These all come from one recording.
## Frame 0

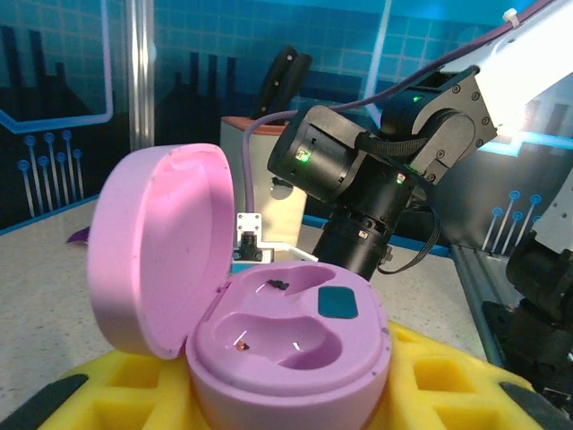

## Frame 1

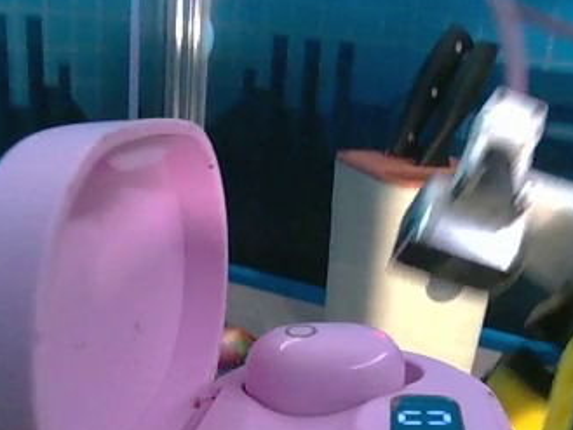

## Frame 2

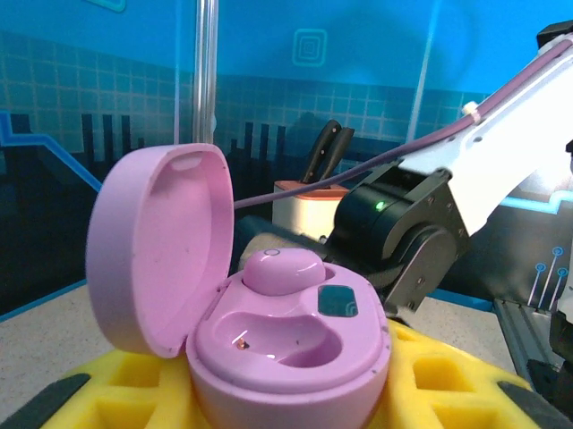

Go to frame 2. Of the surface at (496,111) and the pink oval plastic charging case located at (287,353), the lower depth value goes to the pink oval plastic charging case located at (287,353).
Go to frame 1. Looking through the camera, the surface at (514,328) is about 776mm away.
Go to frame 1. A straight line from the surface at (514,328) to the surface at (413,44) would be 348mm long.
